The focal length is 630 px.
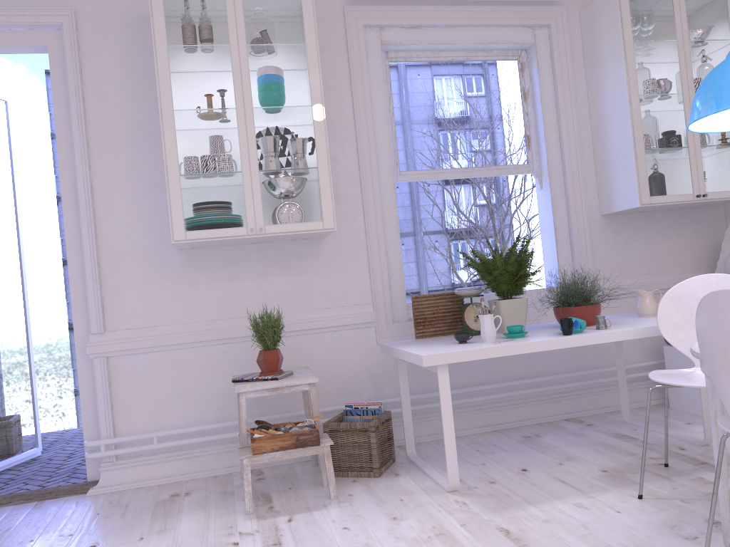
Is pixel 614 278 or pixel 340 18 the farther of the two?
pixel 614 278

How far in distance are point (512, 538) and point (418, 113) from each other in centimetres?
260

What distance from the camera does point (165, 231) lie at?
3.45 meters

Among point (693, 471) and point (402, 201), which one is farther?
point (402, 201)

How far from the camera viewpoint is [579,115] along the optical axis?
4049 millimetres

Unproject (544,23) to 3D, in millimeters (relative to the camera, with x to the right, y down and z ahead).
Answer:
(1138, -1591, 4014)

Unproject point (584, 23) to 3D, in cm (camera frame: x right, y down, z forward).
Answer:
(140, -159, 404)

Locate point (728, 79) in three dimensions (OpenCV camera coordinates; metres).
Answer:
(1.23, -0.66, 2.15)

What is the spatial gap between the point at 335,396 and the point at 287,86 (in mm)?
1723

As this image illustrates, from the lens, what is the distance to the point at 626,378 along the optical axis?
3.98m

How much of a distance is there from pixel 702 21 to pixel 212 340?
3.45m

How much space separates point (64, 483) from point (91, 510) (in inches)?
25.6

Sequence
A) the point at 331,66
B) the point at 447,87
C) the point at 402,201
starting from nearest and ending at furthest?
the point at 331,66 < the point at 447,87 < the point at 402,201

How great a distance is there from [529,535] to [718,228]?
2.96m

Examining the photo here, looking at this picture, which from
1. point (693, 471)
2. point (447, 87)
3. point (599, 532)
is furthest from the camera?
point (447, 87)

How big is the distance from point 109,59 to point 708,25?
11.5ft

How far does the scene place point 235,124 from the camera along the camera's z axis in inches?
125

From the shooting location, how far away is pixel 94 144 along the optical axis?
339cm

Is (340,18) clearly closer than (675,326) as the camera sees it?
No

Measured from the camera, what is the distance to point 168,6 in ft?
10.2

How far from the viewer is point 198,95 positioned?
313 cm

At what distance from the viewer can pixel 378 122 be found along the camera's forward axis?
378 cm

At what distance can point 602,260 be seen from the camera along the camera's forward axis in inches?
159
